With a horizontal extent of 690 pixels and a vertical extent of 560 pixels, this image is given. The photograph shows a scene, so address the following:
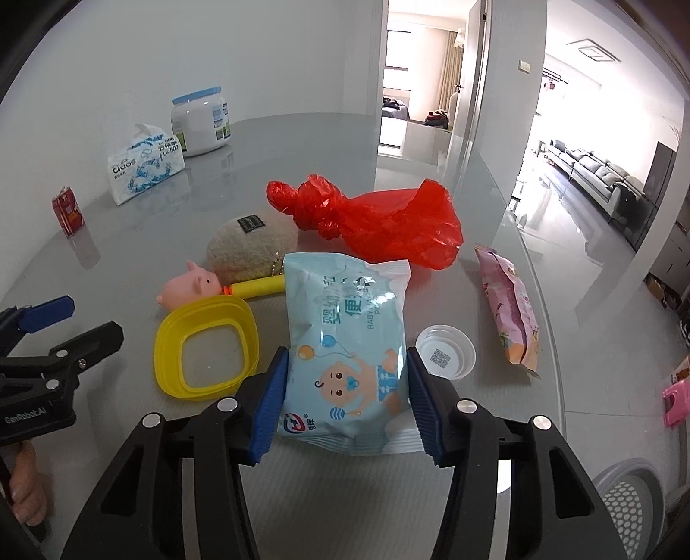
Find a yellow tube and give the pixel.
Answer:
(259, 287)

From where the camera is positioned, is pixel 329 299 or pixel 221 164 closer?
pixel 329 299

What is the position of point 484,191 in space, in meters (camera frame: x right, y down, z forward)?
(0.232, -0.173, 0.376)

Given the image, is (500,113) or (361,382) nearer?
(361,382)

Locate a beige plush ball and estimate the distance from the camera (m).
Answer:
(250, 252), 0.181 m

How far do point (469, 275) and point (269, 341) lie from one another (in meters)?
0.180

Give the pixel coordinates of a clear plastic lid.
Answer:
(444,358)

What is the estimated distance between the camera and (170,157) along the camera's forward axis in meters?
0.374

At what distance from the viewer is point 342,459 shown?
12.1 cm

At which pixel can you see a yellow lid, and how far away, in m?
[207, 349], 0.163 m

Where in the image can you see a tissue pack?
(145, 168)

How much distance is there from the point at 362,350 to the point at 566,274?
211.3 cm

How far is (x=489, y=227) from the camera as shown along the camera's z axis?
291mm

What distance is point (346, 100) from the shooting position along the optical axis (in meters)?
1.628

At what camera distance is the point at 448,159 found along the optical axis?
48.2cm

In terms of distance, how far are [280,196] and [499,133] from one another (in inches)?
81.95

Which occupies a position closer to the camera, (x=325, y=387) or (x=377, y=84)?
(x=325, y=387)

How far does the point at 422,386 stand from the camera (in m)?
0.089

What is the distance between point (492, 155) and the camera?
5.373ft

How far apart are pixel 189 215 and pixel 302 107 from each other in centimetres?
143.4

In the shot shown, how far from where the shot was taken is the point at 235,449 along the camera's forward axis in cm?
5.9

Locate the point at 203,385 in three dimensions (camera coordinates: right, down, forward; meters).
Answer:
(-0.091, 0.058, 0.144)

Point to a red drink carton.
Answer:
(67, 211)
